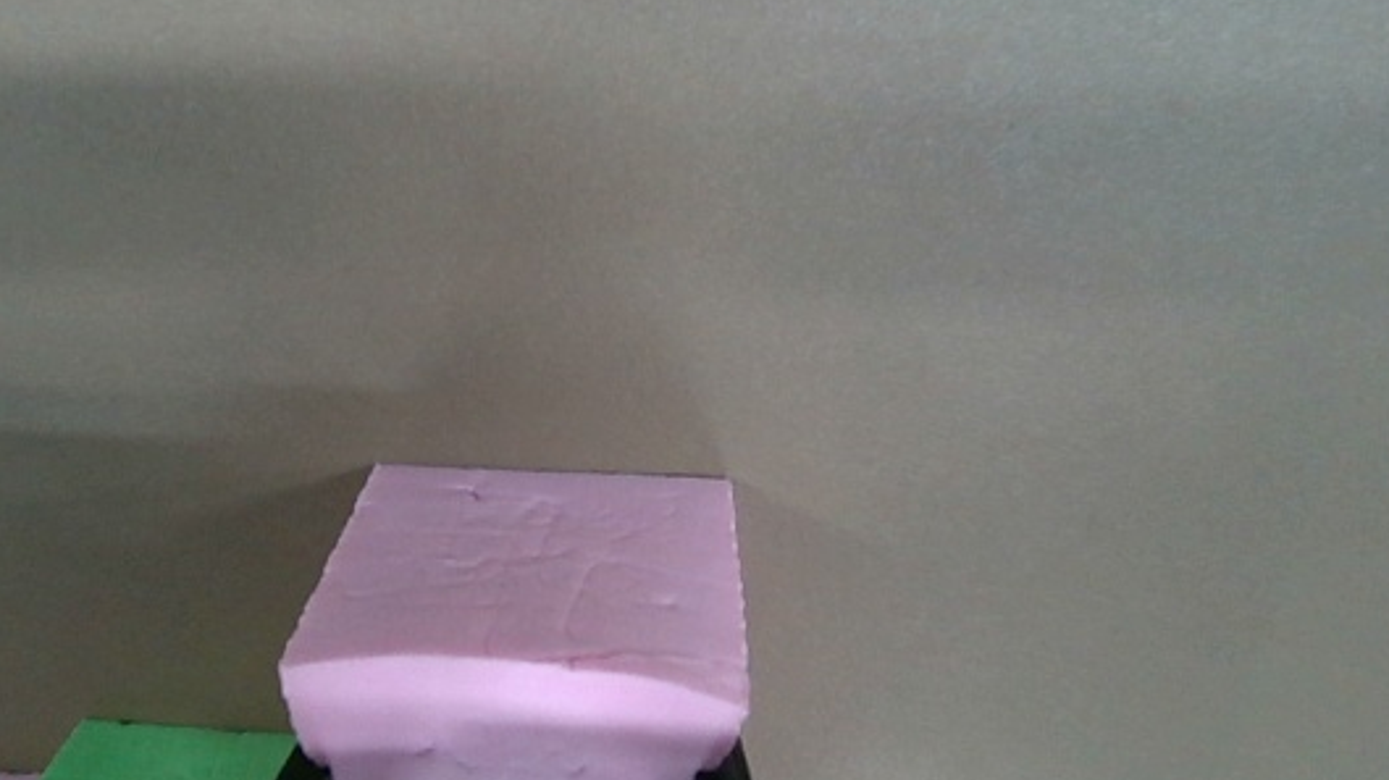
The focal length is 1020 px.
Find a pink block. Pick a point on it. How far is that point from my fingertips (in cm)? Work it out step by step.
Where the fingertips would meet: pixel (522, 752), depth ≈ 16.4 cm
Pink block: pixel (515, 660), depth ≈ 12.6 cm
Forward = object depth − fingertip depth = 12.6 − 16.4 = -3.8 cm
Right of the fingertips ≈ 0.2 cm
Down from the fingertips ≈ -2.5 cm
Total distance = √(forward² + right² + down²) = √((-3.8)² + 0.2² + (-2.5)²) = 4.6 cm
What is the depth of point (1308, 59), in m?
0.155
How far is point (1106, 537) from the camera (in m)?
0.184
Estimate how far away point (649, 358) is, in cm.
17.4
